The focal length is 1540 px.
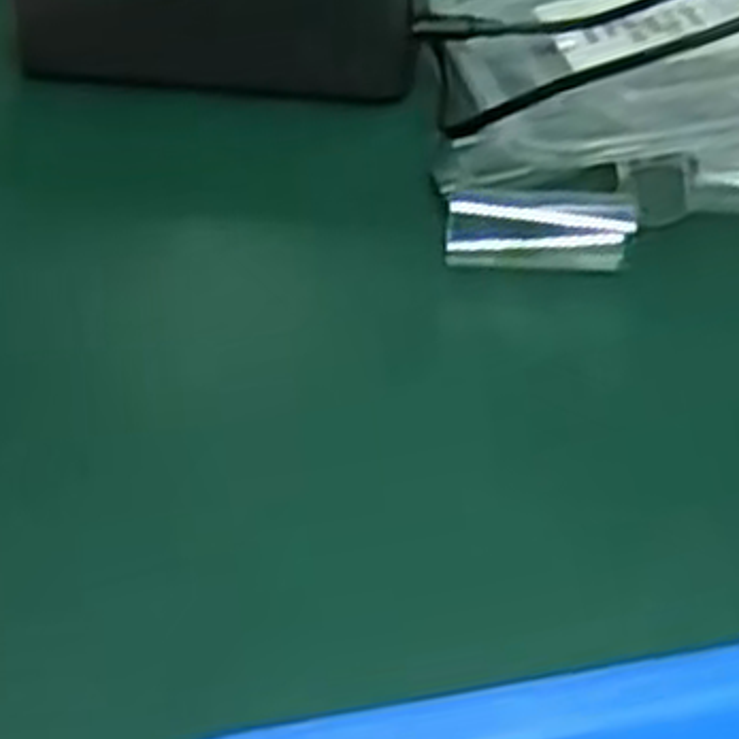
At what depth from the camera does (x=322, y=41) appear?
1.584ft

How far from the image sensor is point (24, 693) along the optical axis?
0.520 m

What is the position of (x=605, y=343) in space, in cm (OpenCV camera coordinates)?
(6.6, -0.8, 44.6)

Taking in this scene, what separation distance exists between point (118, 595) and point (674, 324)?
20.4cm

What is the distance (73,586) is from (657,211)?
0.742 ft

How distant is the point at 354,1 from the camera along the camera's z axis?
473mm

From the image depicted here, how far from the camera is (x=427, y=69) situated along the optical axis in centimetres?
49.8

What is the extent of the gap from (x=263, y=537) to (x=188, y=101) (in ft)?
0.472

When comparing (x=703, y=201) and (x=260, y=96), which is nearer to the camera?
(x=703, y=201)

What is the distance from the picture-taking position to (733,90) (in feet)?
1.446

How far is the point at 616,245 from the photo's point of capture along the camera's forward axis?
1.431 ft

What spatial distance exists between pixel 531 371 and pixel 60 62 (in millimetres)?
186

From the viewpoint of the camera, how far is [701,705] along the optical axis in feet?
0.939

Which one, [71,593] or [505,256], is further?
[71,593]

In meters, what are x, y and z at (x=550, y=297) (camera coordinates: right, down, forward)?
(0.051, -0.021, 0.445)

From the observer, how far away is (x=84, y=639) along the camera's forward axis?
1.699ft

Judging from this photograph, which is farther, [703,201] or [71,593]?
[71,593]

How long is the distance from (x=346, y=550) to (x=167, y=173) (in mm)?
132

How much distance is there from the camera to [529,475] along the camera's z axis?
47.3cm

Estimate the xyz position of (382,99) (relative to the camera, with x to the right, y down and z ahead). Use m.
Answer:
(0.004, -0.088, 0.497)

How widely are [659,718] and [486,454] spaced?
0.198 meters
